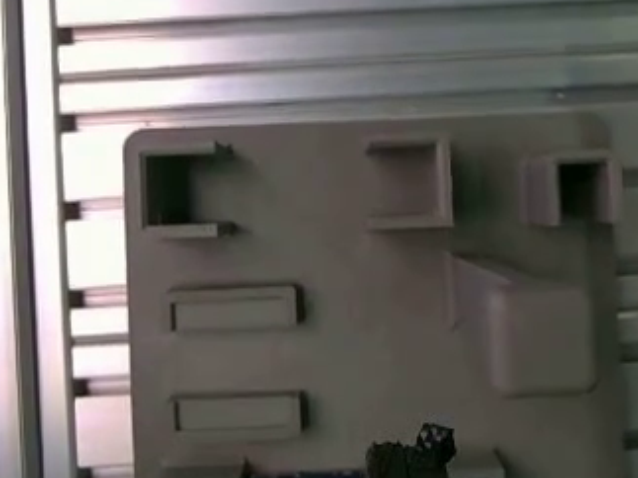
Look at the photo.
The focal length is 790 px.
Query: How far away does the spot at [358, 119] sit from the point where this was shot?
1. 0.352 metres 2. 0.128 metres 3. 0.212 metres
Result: 1
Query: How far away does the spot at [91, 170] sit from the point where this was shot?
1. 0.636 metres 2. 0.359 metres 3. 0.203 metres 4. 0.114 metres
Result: 2
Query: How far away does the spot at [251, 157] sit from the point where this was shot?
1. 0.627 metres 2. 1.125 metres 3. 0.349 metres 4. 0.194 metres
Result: 3
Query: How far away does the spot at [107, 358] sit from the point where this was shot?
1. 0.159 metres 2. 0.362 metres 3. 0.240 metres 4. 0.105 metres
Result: 2
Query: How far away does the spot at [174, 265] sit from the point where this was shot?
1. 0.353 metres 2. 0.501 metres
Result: 1
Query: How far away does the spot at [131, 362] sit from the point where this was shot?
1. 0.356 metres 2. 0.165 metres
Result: 1
